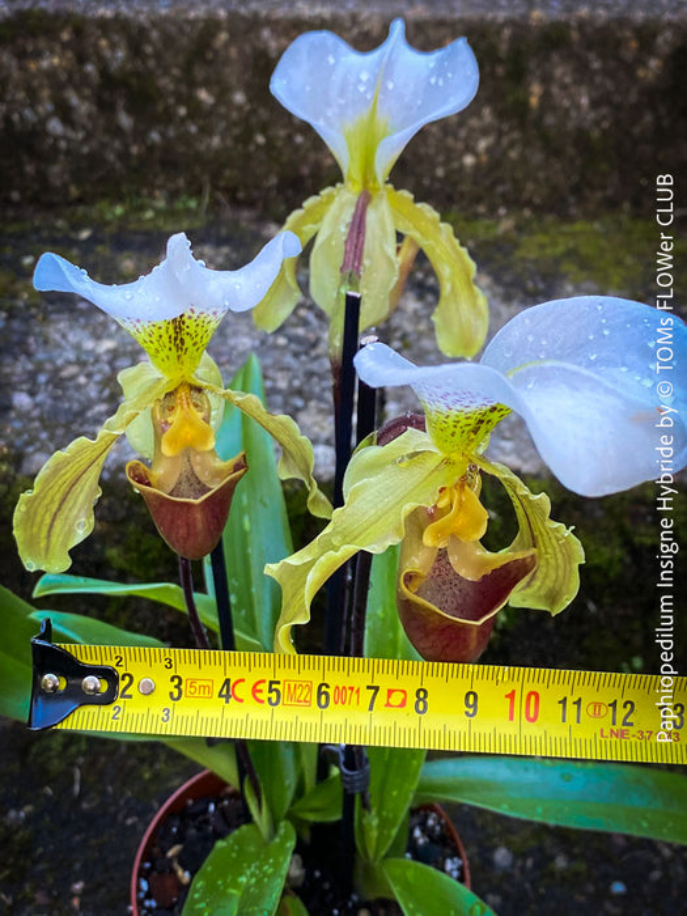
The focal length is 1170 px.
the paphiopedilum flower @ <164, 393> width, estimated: 7.4 cm
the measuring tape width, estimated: 1.7 cm
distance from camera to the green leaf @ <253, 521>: 30.4 cm
